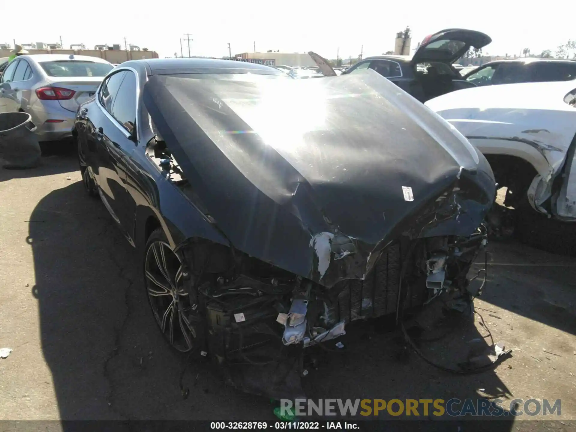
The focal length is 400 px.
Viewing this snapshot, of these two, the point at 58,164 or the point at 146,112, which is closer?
the point at 146,112

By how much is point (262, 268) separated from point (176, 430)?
981 millimetres

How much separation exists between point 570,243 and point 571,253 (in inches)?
5.1

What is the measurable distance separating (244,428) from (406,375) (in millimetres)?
1064

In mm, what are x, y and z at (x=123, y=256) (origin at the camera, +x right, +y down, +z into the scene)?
(-1600, 393, 3938)

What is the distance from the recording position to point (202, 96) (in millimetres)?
2770

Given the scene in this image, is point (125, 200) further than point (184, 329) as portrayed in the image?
Yes

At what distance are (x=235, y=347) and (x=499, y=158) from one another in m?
3.20

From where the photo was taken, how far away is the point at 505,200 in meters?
4.33

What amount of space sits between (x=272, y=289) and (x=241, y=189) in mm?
541

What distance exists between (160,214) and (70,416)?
121 centimetres

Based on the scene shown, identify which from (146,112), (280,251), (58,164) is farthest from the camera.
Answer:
(58,164)

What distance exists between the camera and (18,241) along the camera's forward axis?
4199mm

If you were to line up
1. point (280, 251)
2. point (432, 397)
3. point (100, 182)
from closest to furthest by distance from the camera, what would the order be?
point (280, 251)
point (432, 397)
point (100, 182)

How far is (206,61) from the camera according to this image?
3885 millimetres

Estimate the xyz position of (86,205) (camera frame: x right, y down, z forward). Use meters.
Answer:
(-2.55, -0.13, 5.11)

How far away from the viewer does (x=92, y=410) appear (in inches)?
89.2

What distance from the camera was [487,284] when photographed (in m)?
3.57

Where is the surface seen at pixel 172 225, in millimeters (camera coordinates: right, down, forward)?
(-657, 55, 2295)

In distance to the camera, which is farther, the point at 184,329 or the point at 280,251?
the point at 184,329

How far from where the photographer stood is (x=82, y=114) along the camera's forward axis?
4.66 meters

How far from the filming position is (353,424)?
2.23 meters

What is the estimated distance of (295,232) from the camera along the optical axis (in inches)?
77.6
